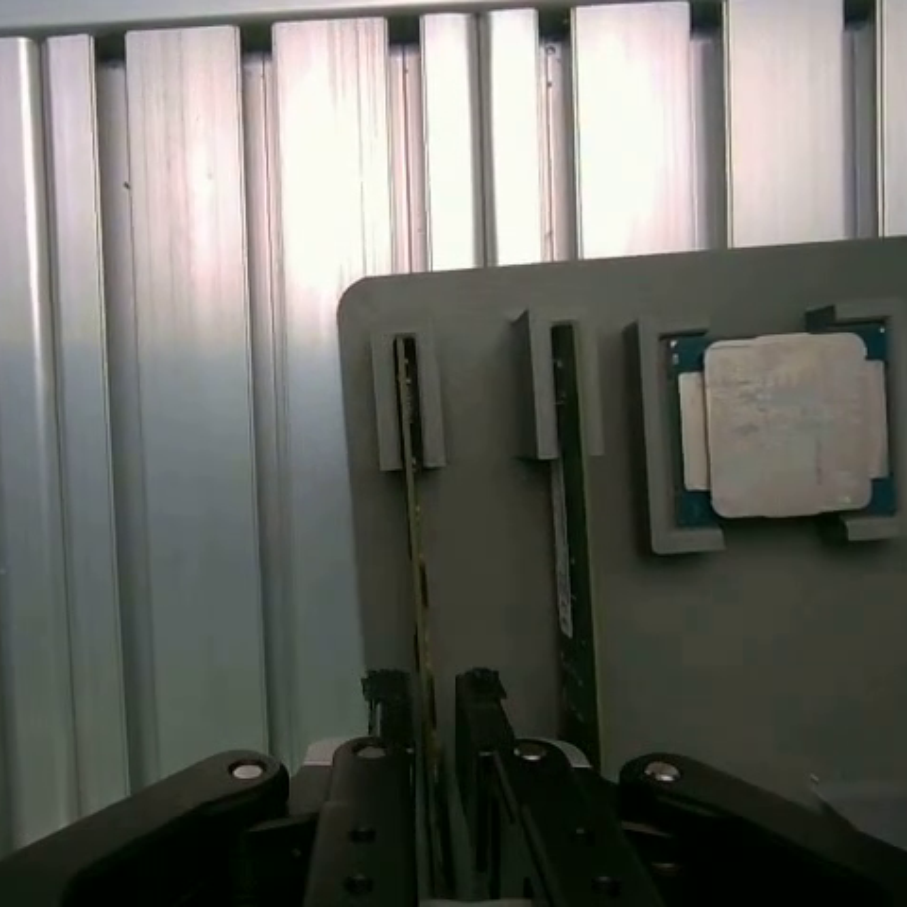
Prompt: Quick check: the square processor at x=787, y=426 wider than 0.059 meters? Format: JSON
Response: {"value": false}

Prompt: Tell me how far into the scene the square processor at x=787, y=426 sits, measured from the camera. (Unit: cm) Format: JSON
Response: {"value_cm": 17.5}

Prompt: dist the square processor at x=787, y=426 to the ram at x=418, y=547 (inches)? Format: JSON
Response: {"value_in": 3.6}

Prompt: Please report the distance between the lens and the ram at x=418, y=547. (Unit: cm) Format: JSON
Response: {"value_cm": 18.2}

